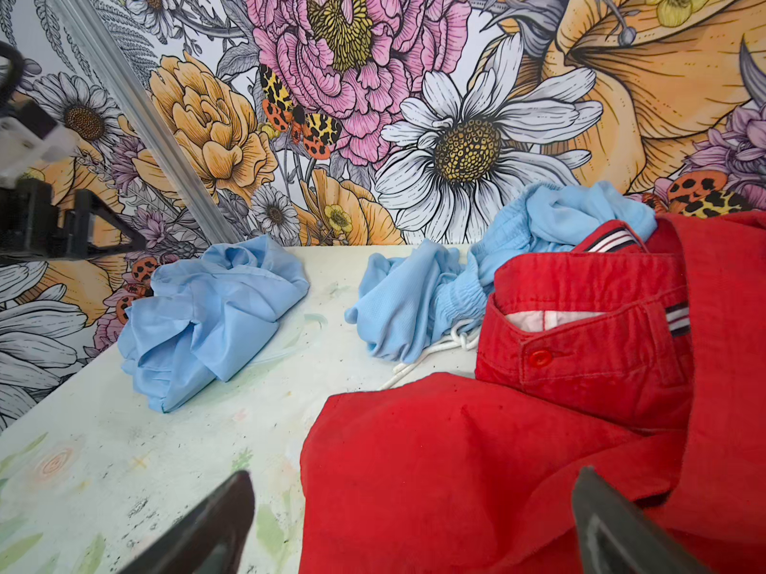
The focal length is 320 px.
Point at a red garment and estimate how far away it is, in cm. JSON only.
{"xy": [442, 465], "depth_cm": 20.4}
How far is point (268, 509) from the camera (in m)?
0.29
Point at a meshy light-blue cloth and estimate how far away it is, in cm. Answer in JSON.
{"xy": [419, 292], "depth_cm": 35.3}
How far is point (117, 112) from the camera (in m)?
0.62
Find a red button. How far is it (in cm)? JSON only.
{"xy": [541, 357], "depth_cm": 21.8}
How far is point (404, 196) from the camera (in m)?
0.55
